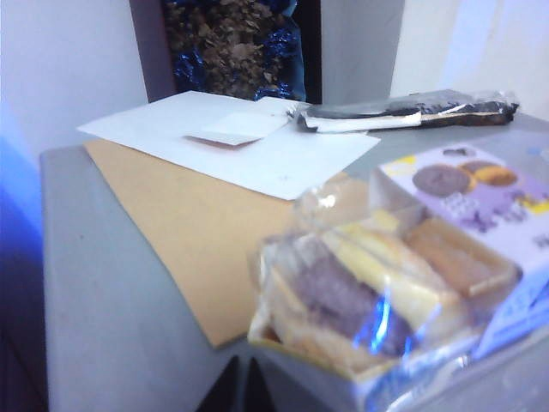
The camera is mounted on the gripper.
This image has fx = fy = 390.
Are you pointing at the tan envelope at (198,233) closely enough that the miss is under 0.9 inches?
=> No.
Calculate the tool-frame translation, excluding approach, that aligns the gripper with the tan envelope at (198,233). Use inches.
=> 1.5 inches to the left / 1.5 inches down.
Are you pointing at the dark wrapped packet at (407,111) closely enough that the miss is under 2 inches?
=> No.
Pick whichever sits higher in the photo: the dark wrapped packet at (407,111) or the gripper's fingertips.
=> The dark wrapped packet at (407,111).
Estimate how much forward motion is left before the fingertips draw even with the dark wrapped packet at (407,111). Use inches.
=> 11.7 inches.
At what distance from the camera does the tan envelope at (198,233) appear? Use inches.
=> 8.4 inches.
